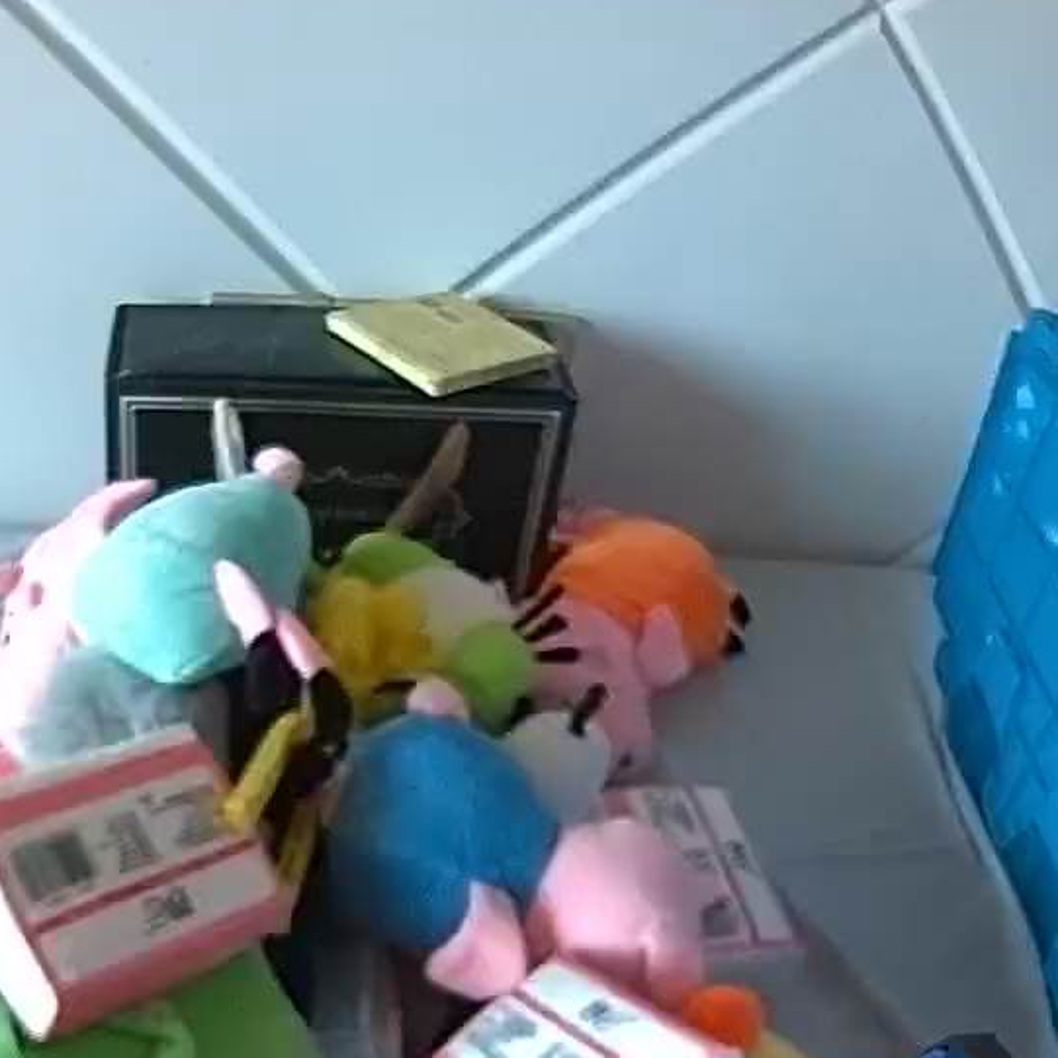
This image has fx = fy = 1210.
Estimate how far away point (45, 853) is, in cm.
42.6
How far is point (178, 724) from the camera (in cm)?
53.0
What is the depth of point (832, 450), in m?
0.898
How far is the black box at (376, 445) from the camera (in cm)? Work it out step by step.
Physical size ≈ 28.6 cm
Opposite edges: (107, 379), (559, 490)
Size in the image = √((559 − 107)² + (490 − 379)²) = 465 px
Distance from the camera = focal length × physical size ÷ size in the image = 1210 × 28.6 ÷ 465 = 74.4 cm
